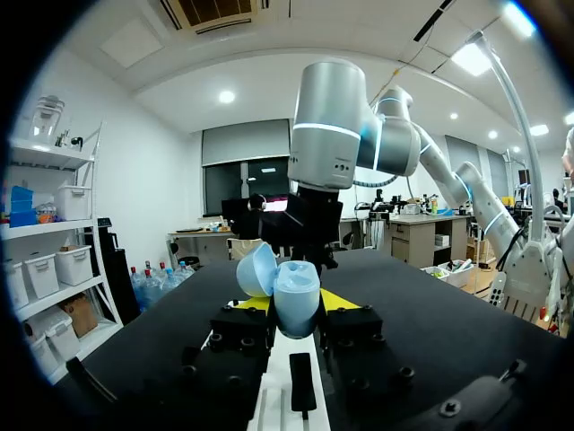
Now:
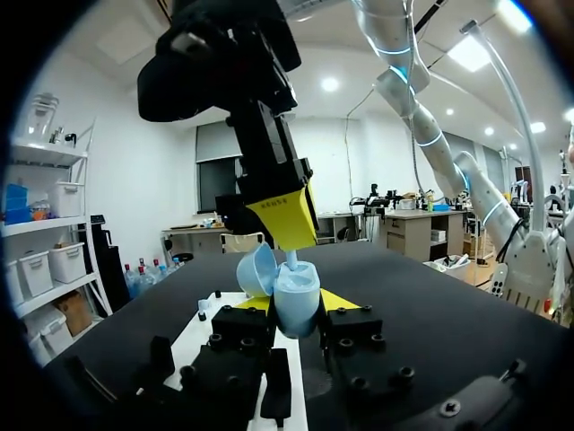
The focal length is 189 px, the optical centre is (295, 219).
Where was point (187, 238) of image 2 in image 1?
[193, 241]
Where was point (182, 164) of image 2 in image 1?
[188, 168]
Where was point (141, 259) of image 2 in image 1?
[147, 262]
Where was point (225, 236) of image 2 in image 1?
[232, 241]
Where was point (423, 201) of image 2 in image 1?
[428, 206]
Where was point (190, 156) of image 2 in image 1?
[196, 160]
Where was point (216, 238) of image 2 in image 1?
[222, 242]
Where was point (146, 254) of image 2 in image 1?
[152, 257]
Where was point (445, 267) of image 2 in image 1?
[448, 271]
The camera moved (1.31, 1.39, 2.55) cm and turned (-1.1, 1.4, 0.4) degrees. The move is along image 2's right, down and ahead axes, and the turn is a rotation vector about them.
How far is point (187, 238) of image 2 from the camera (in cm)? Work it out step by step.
In image 1: (193, 241)
Lens distortion: too large to triangulate
Estimated depth ~ 259.0 cm
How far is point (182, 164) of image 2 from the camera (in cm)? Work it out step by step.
In image 1: (188, 168)
Lens distortion: too large to triangulate
Estimated depth ~ 273.5 cm
